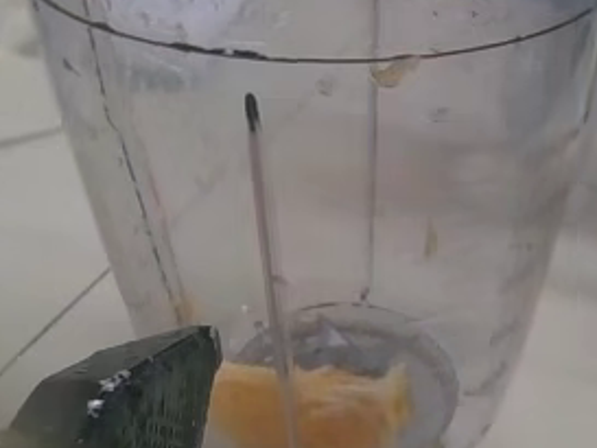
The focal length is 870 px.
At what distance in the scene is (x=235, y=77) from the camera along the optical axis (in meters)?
0.14

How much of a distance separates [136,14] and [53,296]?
217 millimetres

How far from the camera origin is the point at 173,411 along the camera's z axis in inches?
3.37

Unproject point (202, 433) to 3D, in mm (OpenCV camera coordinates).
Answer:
(-11, 23, 95)

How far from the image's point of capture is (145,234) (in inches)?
6.84

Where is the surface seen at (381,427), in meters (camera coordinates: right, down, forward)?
(0.020, 0.049, 0.204)

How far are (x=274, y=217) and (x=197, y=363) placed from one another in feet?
0.21

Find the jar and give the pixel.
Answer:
(326, 134)

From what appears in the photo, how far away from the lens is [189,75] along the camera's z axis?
14.4cm

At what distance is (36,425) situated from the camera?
0.07 m

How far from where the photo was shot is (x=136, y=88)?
151 millimetres

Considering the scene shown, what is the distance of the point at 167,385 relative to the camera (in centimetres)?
8.4

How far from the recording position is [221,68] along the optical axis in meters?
0.14
